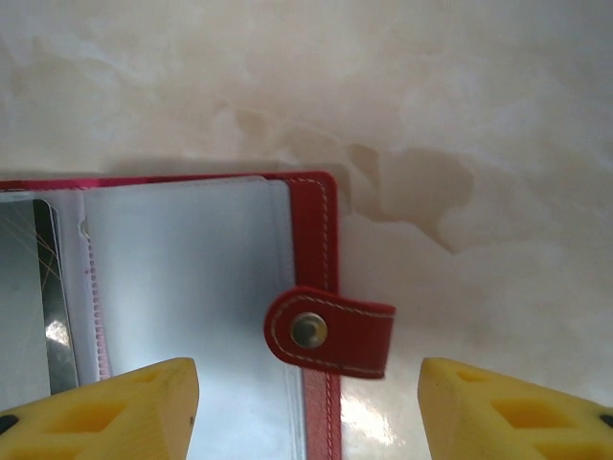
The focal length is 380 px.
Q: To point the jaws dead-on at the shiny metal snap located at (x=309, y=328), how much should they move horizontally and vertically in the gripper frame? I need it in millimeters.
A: 0 millimetres right; 6 millimetres up
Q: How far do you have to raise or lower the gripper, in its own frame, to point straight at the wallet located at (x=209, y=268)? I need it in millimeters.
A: 11 millimetres up
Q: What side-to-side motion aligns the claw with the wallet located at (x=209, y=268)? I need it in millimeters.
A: 31 millimetres left
